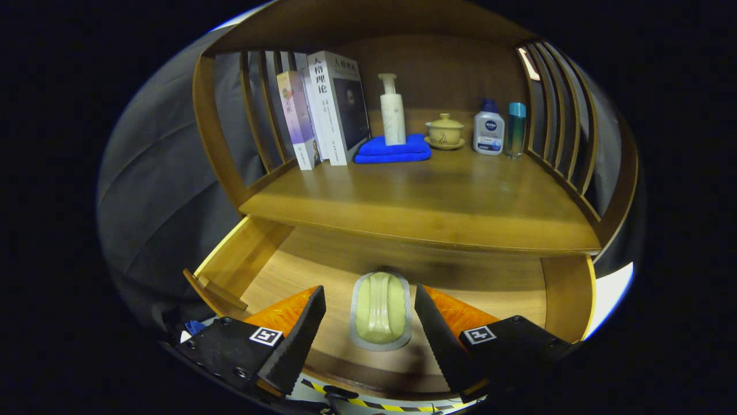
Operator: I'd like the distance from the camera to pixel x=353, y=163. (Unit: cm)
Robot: 33.1 centimetres
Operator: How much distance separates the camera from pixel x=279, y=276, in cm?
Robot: 27.6 centimetres
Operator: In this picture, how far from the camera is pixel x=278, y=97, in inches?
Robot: 10.8 inches
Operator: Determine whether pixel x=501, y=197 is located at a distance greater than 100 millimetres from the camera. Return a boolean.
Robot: true
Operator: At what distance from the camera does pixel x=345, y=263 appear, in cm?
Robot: 28.7 centimetres
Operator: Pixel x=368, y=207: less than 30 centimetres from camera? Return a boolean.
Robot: true
